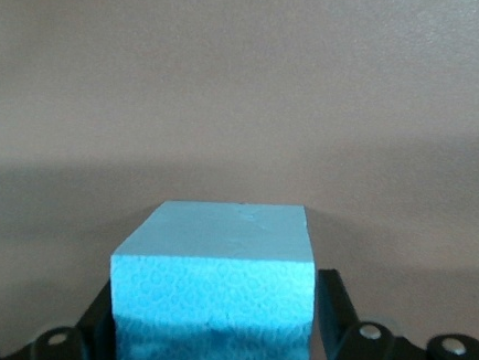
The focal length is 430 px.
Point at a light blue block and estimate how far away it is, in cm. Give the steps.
Location: (212, 281)
Edge pixels: (113, 296), (313, 296)
Size in pixels = 313 - 113 = 200 px
Actual size ≈ 5.7 cm
Distance = focal length × actual size / size in pixels = 430 × 5.7 / 200 = 12.3 cm
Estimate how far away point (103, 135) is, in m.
0.182
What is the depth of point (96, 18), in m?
0.178
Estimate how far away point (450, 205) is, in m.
0.175
